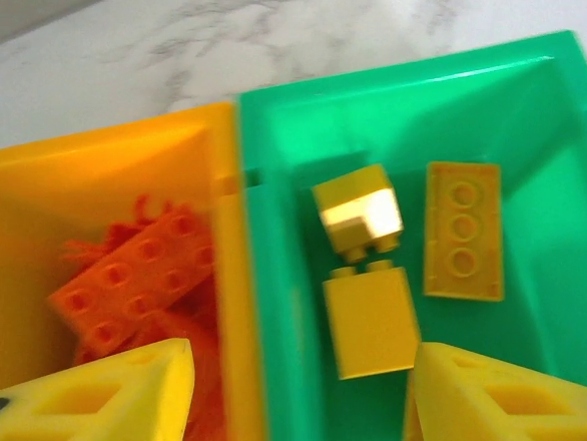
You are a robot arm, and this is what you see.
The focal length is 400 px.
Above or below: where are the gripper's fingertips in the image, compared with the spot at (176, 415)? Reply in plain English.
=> The gripper's fingertips appear above the spot at (176, 415) in the image.
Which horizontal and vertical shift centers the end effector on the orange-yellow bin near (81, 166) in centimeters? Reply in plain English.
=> 9.0cm to the left and 2.1cm up, then it's aligned.
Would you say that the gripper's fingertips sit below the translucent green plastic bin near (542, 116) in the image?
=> Yes.
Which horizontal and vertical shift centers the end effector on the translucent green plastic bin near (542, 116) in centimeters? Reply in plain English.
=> 8.7cm to the right and 4.3cm up, then it's aligned.
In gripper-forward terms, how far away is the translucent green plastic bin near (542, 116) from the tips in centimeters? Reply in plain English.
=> 7.6cm forward.
